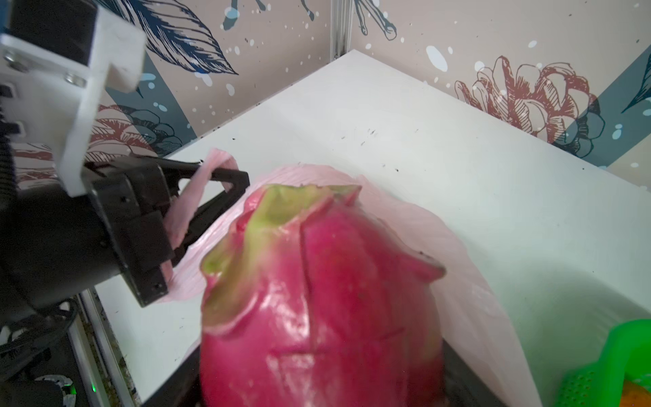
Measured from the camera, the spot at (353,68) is 58.7 centimeters away.
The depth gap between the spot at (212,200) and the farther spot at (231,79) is 32.1 centimeters.
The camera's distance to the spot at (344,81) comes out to 55.6 centimeters.
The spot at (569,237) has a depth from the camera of 34.1 centimeters.
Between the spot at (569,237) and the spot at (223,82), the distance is 67.8 centimeters.
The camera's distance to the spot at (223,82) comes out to 50.4 centimeters.
